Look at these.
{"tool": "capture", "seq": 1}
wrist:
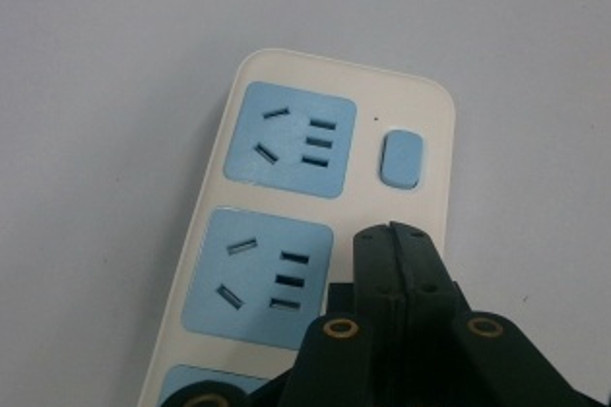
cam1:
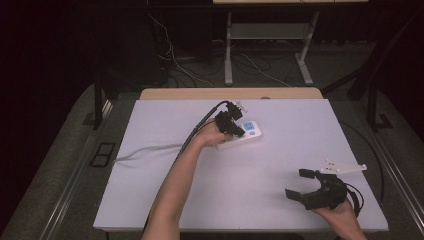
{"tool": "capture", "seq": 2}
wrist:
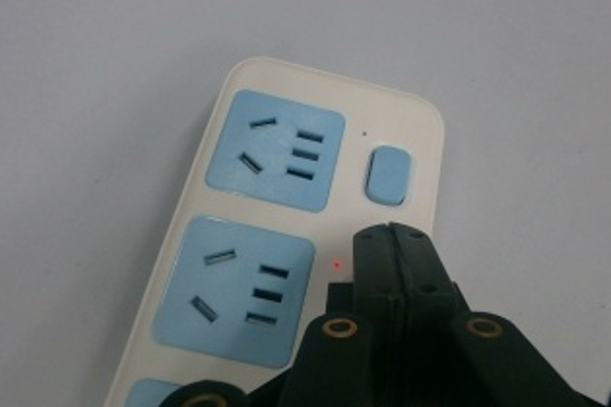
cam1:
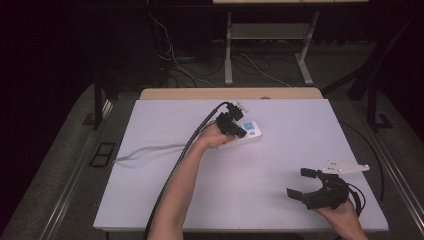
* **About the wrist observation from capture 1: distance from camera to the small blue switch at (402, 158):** 0.13 metres
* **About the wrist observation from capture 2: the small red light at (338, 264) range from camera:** 0.12 metres
